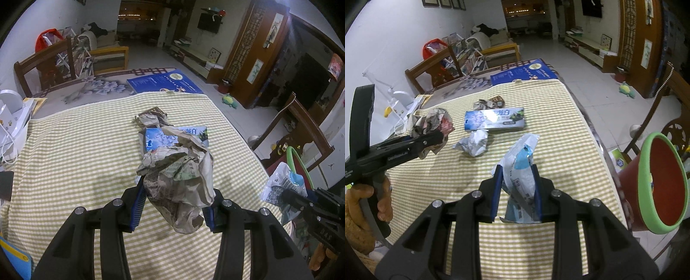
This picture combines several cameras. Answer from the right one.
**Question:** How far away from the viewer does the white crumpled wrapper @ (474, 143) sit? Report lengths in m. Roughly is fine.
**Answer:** approx. 0.28 m

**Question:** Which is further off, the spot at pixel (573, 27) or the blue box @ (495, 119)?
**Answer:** the spot at pixel (573, 27)

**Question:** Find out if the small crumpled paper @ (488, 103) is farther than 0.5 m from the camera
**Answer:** no

